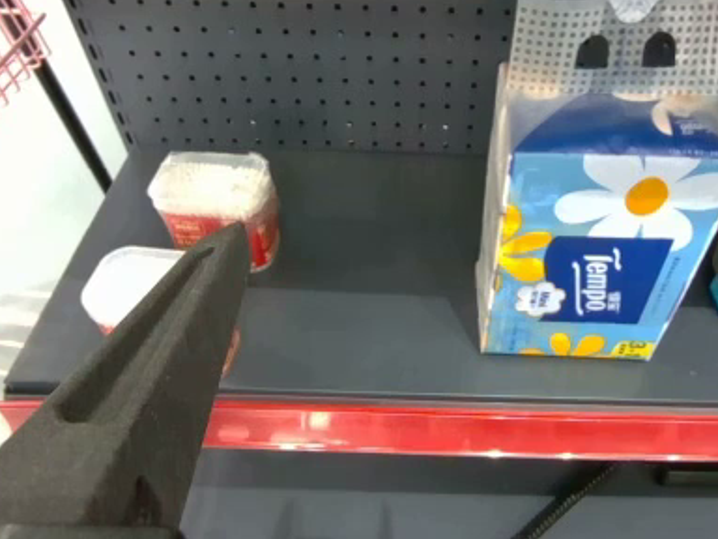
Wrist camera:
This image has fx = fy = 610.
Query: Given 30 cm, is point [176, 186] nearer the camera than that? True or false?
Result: False
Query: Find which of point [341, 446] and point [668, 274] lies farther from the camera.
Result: I'd go with point [341, 446].
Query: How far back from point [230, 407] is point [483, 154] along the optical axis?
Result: My estimate is 15.9 cm.
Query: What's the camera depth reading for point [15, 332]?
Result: 117.7 cm from the camera.
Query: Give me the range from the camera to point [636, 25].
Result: Maybe 31.1 cm.
